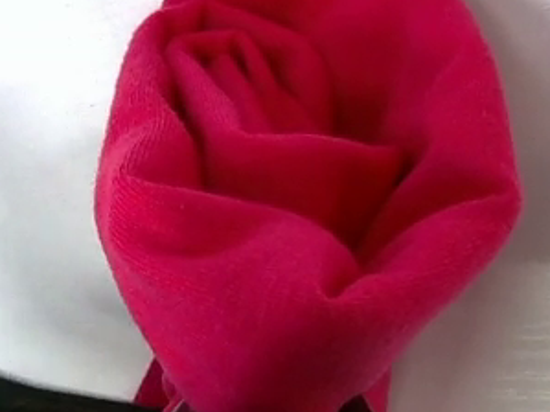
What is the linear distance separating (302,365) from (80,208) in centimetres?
15.9

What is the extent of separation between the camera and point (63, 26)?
21.7 cm

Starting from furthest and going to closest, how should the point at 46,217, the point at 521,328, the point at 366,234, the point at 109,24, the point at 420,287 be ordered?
1. the point at 46,217
2. the point at 109,24
3. the point at 521,328
4. the point at 366,234
5. the point at 420,287

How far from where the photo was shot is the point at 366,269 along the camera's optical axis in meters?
0.129

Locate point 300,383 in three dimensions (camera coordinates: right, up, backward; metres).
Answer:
(0.004, -0.026, -0.105)

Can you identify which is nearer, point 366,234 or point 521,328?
point 366,234

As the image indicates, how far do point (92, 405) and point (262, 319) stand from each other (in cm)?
11.9

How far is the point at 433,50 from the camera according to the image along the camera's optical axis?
141mm

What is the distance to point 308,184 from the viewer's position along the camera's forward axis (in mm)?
139

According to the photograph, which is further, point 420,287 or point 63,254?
point 63,254

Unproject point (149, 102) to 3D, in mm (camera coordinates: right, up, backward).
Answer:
(-24, 19, -141)

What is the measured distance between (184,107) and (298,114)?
0.024 m

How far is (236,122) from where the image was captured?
0.142m

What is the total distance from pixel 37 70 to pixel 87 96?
0.021 m

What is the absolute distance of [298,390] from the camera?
10.5 cm

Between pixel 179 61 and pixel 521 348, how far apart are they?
0.334 feet

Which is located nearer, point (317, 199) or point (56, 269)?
point (317, 199)

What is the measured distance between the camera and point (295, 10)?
0.519 ft

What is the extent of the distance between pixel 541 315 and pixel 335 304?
0.075 meters

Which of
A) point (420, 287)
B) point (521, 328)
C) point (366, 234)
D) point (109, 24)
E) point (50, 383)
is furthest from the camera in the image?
point (50, 383)

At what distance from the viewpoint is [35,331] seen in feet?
0.980

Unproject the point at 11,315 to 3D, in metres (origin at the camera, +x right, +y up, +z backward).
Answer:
(-0.109, -0.046, -0.304)

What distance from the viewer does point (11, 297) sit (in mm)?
298
